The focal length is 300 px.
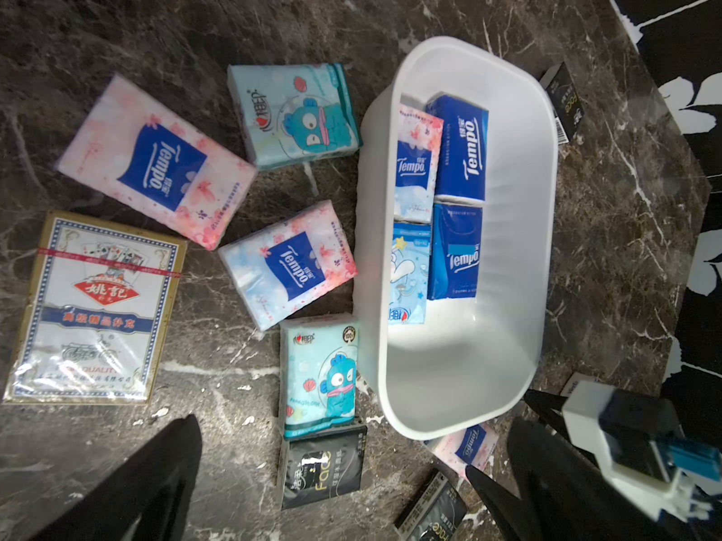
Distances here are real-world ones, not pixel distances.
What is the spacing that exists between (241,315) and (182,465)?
0.128 m

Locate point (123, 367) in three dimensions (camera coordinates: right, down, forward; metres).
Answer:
(-0.125, 0.048, 0.161)

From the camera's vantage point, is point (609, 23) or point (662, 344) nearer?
point (609, 23)

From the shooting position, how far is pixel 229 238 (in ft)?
0.645

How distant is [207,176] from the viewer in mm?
161

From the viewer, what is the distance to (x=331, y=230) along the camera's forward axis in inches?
7.82

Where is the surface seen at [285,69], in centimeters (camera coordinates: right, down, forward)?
(-4.4, -11.1, 17.7)

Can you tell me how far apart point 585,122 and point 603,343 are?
0.296m

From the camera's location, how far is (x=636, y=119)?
43.6cm

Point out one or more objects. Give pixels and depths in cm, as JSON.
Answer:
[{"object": "white storage box", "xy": [539, 262], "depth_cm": 25.8}]

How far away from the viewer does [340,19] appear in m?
0.216

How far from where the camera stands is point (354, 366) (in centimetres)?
21.8

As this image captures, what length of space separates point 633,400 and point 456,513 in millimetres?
193

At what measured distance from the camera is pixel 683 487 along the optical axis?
19.4cm

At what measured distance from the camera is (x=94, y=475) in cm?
17.6

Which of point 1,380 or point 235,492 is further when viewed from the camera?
point 235,492

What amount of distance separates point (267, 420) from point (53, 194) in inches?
6.99

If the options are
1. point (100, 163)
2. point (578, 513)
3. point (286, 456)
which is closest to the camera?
point (578, 513)
